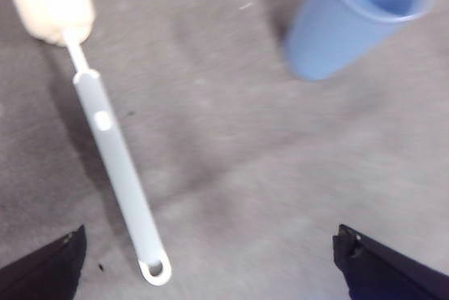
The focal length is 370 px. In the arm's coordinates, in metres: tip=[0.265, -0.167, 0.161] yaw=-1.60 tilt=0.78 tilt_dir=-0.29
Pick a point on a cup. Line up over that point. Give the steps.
Cup: at (353, 8)
Going straight down, the gripper lands at: (162, 278)
Error right in the image ≈ 0.117 m
Error up in the image ≈ 0.178 m
Image right, in the arm's axes = (cos(yaw), sin(yaw)) = (cos(-1.60), sin(-1.60)) = (-0.029, -1.000)
Image up, in the arm's axes = (-sin(yaw), cos(yaw)) = (1.000, -0.029)
Move = error right × image right + error up × image up = 0.117 × (-0.029, -1.000) + 0.178 × (1.000, -0.029) = (0.175, -0.122) m
New position = tip + move = (0.265, -0.167) + (0.175, -0.122) = (0.440, -0.289) m
Length of the move = √(0.175² + (-0.122)²) = 0.213 m
Lined up before moving (within 0.02 m)? 0.213 ≥ 0.02, so no
